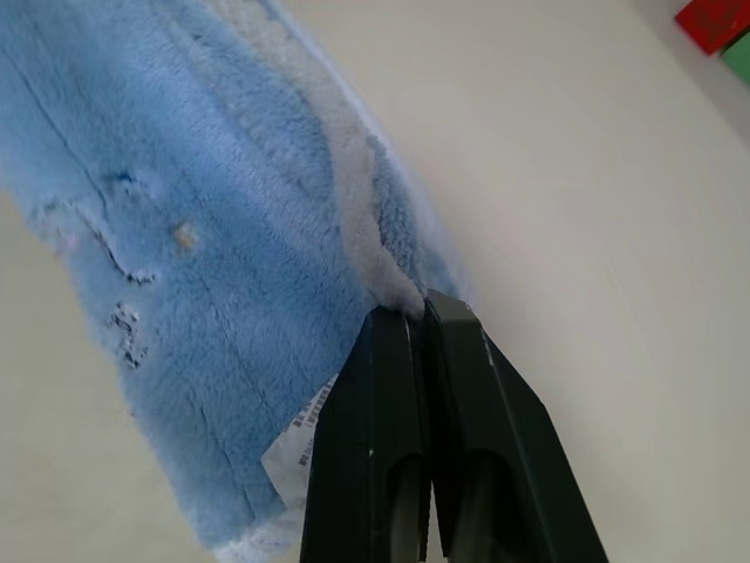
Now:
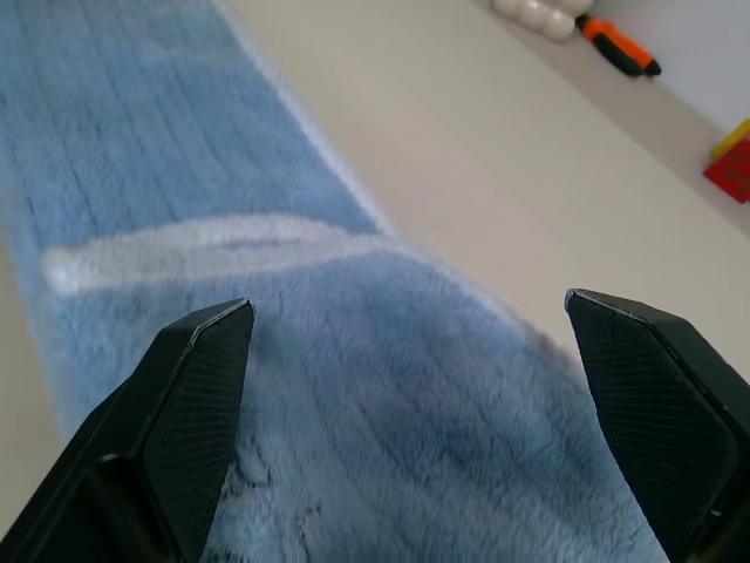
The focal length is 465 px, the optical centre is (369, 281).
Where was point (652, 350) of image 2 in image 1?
on the gripper
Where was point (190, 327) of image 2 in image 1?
on the gripper
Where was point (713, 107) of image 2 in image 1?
out of view
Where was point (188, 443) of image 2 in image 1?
on the gripper
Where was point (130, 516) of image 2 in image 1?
on the gripper
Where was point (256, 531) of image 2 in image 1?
out of view
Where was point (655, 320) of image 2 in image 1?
on the gripper
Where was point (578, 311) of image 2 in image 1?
on the gripper
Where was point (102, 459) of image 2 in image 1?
on the gripper
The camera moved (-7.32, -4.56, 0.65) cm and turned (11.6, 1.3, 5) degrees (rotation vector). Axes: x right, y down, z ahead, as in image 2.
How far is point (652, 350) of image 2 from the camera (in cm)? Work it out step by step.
In image 1: it moves with the camera, so can't triangulate
Estimated depth ≈ 7.4 cm
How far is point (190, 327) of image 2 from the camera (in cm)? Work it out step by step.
In image 1: it moves with the camera, so can't triangulate
Estimated depth ≈ 7.7 cm
